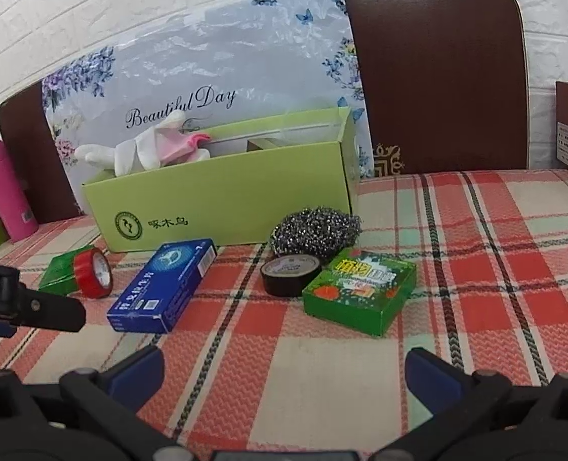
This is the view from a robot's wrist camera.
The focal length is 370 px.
Q: Out of the spot at (199, 217) and the spot at (471, 439), which is closer in?
A: The spot at (471, 439)
Q: Out of the spot at (192, 278) and the spot at (222, 425), which is closer in?
A: The spot at (222, 425)
Q: Out of the spot at (271, 59) and the spot at (260, 401), which is closer in?
A: The spot at (260, 401)
Q: What's the distance to the spot at (54, 378) from the camera position?
A: 233 mm
Q: Please give distance of the spot at (199, 217) from the spot at (192, 278).
A: 72 mm
